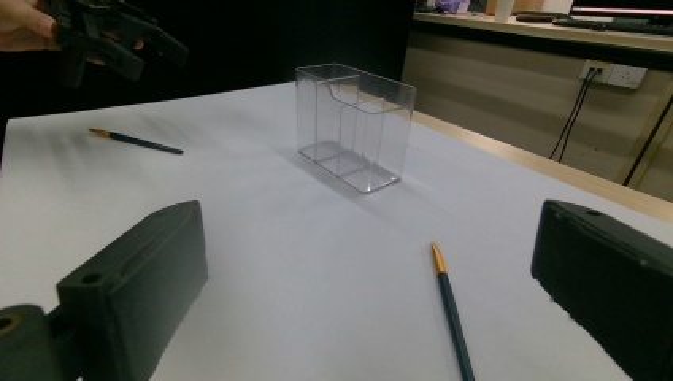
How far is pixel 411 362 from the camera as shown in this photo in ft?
0.643

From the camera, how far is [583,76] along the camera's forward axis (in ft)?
3.894

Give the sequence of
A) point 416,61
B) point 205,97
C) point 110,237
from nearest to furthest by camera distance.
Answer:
1. point 110,237
2. point 205,97
3. point 416,61

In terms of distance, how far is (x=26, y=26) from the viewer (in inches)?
12.89

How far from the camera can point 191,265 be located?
82 millimetres

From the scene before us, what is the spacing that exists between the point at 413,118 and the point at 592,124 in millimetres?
1016

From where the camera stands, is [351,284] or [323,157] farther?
[323,157]

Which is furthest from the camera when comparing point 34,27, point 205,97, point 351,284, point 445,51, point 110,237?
point 445,51

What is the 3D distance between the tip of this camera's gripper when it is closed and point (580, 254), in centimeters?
5.9

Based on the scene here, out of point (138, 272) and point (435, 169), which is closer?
point (138, 272)

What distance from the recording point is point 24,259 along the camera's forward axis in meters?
0.254

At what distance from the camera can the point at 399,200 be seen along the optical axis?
341mm

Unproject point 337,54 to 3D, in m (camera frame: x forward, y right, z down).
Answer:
(1.142, 0.005, -0.448)

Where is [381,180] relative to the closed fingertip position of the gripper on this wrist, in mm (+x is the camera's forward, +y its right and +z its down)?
(242, 38, -17)

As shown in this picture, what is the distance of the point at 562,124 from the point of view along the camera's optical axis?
1279mm

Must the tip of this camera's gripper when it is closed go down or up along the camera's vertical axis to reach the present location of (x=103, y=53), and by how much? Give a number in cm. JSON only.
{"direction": "up", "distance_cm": 13.9}

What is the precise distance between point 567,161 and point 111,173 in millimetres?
1490

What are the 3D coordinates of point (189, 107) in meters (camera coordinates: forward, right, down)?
(0.553, -0.235, -0.133)

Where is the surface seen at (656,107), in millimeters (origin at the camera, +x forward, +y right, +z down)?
(1112, 1039, -268)

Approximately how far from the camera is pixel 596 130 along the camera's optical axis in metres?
1.233

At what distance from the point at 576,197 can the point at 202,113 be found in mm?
506

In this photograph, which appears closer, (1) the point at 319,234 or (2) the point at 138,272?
(2) the point at 138,272

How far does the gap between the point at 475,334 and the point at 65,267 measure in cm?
28.7

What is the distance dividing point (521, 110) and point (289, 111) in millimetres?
1142

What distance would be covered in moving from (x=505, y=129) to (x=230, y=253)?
1.413m

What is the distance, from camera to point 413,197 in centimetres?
34.8

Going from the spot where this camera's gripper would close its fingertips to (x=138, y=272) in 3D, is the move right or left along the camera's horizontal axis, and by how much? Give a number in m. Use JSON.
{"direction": "left", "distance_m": 0.044}
